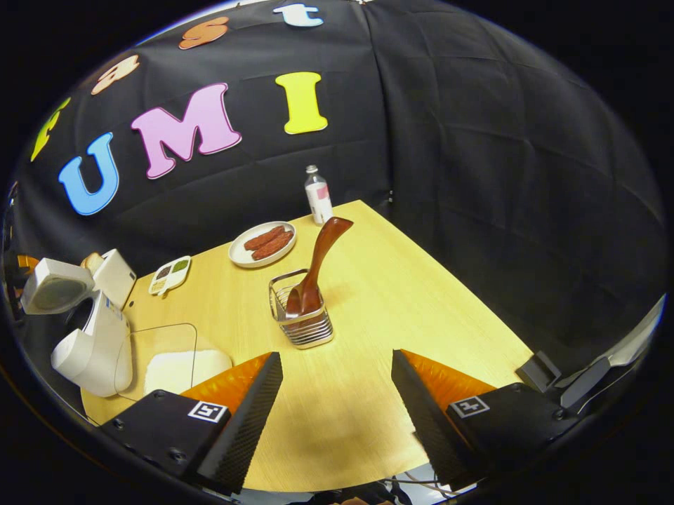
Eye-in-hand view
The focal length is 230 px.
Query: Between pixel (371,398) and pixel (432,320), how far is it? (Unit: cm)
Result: 17.8 cm
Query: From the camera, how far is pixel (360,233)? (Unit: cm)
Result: 61.0 cm
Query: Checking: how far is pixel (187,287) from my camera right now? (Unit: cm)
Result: 53.3 cm
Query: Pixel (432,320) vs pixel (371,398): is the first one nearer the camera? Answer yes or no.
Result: no
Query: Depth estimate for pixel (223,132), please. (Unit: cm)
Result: 60.0 cm
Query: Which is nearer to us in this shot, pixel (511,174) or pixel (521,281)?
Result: pixel (511,174)
